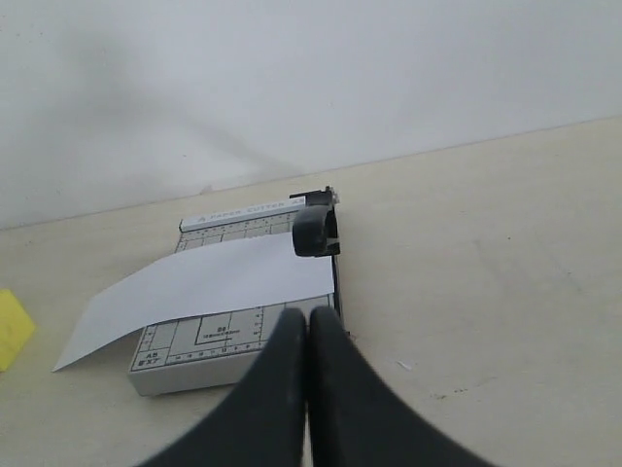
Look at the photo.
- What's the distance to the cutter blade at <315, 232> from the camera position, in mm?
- Approx. 259 mm.
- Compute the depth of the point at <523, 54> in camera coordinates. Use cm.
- Approx. 62.8 cm.
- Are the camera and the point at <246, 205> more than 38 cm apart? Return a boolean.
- True
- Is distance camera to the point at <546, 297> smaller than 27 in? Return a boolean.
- True
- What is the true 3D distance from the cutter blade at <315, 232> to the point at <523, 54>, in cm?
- Approx. 50.8 cm.
